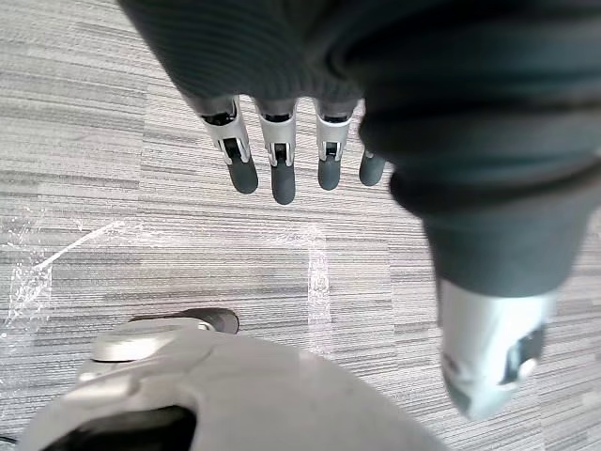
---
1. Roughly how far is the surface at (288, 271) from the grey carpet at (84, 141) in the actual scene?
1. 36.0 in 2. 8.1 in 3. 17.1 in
3.
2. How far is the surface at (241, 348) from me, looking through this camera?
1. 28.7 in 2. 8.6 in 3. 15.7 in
2.
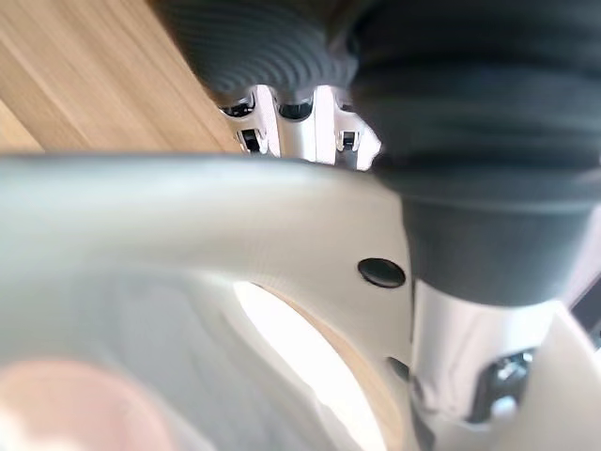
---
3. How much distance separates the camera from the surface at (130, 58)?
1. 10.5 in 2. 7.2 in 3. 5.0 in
3.
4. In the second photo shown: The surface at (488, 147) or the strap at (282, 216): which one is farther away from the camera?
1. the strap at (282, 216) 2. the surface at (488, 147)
1.
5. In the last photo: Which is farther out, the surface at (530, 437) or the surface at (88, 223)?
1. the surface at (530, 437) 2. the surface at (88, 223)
2.
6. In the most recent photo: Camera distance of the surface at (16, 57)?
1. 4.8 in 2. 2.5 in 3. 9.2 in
1.
